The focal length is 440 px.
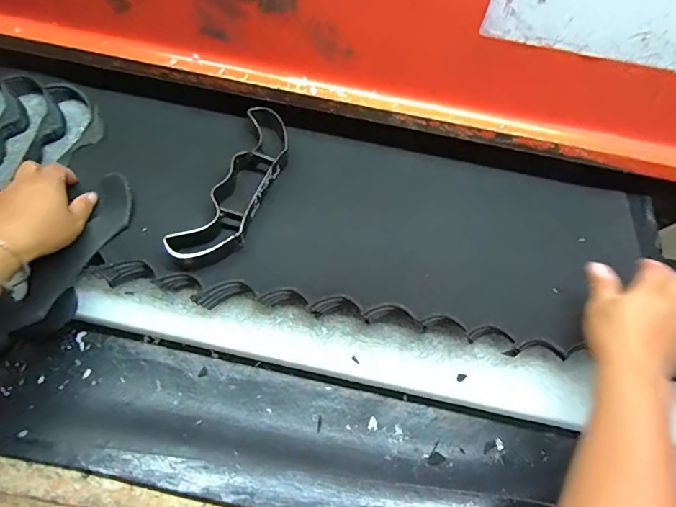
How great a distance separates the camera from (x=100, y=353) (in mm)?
491

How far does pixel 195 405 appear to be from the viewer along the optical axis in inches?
18.56

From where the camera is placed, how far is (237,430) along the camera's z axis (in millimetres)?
464

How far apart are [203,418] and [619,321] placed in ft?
1.39

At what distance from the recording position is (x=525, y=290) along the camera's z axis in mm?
664

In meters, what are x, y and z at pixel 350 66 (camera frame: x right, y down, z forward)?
(0.015, -0.225, 0.525)

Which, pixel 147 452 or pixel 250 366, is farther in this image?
pixel 250 366

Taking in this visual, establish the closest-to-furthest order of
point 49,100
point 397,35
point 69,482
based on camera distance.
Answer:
point 69,482 < point 397,35 < point 49,100

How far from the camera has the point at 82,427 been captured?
1.445 feet

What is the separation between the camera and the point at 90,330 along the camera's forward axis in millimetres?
501

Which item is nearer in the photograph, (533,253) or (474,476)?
(474,476)

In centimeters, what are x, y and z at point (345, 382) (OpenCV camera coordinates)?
(0.9, 14.9, 50.1)

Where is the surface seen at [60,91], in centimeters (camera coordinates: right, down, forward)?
(-36.3, -21.3, 57.7)

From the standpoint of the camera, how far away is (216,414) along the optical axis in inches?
18.50

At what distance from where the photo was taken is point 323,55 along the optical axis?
510mm

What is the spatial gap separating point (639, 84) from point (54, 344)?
79.3 centimetres

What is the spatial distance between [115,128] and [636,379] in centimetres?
62.0

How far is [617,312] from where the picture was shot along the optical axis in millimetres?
405

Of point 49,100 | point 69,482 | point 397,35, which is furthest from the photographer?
point 49,100

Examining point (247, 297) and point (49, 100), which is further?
point (49, 100)

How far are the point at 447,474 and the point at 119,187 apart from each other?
48.0 cm

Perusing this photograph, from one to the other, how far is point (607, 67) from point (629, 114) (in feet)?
0.26

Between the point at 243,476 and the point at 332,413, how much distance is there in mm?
109
